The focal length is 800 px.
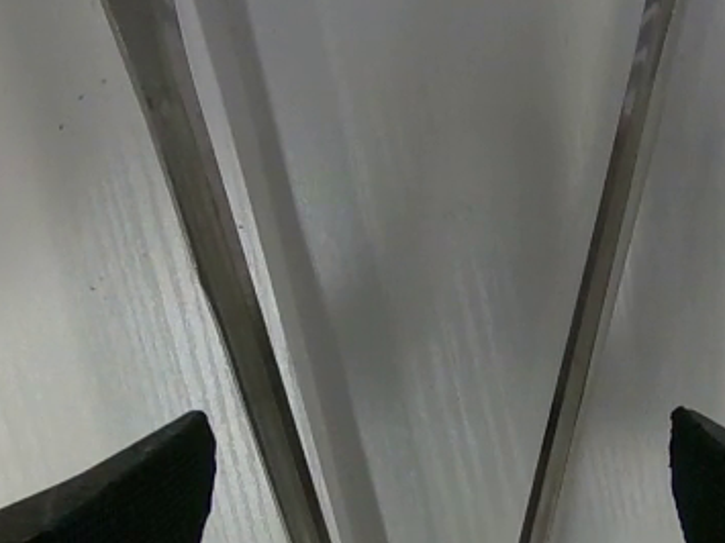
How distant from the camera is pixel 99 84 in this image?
171 millimetres

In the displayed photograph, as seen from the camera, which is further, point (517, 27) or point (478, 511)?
point (478, 511)

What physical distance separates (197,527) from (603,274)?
9.3cm

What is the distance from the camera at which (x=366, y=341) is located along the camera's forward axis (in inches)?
6.80

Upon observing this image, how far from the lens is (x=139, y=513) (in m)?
0.12

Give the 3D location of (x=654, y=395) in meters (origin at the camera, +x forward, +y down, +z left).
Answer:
(0.165, 0.026, -0.063)

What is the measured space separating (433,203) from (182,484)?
7.3cm

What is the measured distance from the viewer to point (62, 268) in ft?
0.59

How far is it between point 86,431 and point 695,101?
5.91 inches

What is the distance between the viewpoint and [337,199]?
168 millimetres

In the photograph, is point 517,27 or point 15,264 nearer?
point 517,27

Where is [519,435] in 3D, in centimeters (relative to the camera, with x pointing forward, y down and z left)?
(17.1, 3.6, -3.5)

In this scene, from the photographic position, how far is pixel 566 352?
0.544ft

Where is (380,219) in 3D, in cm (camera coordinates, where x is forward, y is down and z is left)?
(16.7, -1.1, -0.4)

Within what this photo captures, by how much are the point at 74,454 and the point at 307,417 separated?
0.06 meters

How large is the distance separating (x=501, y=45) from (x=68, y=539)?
4.54 inches

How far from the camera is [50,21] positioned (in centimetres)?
17.0

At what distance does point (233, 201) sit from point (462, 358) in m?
0.06

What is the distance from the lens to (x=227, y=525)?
0.612 ft

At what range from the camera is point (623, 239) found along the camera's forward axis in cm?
16.0
